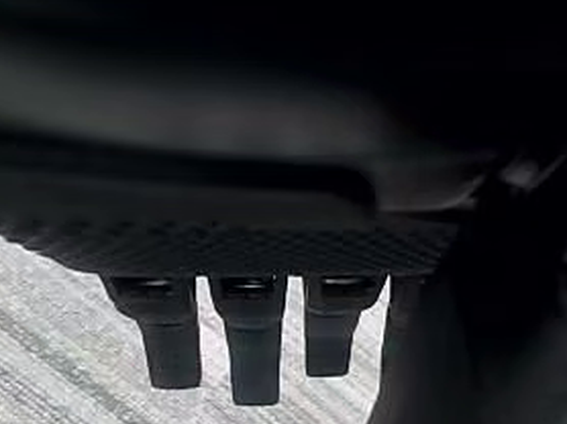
- What's the depth to the spot at pixel (27, 194) in cm? Round it. Reply in plain English.
- The estimated depth of the spot at pixel (27, 194) from the camera is 7cm.
- depth of the spot at pixel (180, 270)
Measure in cm. Round it. Reply in plain English.
- From the look of it, the spot at pixel (180, 270) is 9cm from the camera.
- How far away from the viewer does the spot at pixel (319, 204) sit in cm? Round it. Reply in plain English.
- The distance between the lens and the spot at pixel (319, 204) is 7cm.
